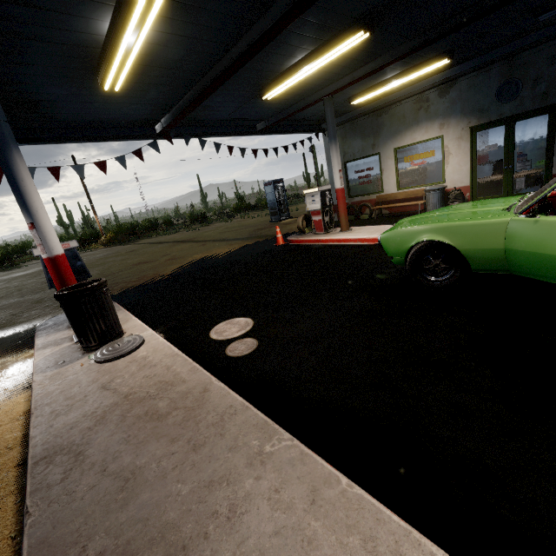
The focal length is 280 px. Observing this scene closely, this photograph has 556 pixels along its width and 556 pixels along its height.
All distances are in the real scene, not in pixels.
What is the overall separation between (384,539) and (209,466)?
107 cm

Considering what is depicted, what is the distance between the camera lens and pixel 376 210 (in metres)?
12.0

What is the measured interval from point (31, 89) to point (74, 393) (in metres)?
5.21

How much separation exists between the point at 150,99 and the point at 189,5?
3.05 metres

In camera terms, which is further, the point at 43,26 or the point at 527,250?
the point at 43,26

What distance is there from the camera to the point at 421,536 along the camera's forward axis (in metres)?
1.24

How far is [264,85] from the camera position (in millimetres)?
6719

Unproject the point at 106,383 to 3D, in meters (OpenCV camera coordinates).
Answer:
(-1.88, 1.16, 3.04)

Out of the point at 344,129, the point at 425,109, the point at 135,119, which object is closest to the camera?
the point at 135,119

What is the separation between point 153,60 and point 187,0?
59.0 inches

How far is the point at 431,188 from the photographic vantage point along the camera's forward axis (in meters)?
9.45

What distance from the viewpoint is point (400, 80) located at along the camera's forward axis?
26.1ft

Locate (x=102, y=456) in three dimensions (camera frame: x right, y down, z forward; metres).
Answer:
(-1.30, 1.32, 2.06)

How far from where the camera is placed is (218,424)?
84.0 inches

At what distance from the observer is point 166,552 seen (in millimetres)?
1384

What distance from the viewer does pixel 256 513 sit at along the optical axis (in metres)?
1.47

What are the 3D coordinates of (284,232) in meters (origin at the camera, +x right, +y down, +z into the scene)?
(0.31, -2.19, 13.33)

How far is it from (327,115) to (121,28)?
5867 mm

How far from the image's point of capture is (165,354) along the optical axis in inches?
134

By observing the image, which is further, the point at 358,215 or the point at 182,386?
the point at 358,215

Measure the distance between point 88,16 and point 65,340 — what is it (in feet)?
15.1

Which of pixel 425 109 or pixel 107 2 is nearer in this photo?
pixel 107 2

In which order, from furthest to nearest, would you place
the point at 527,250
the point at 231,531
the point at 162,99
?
the point at 162,99 > the point at 527,250 > the point at 231,531
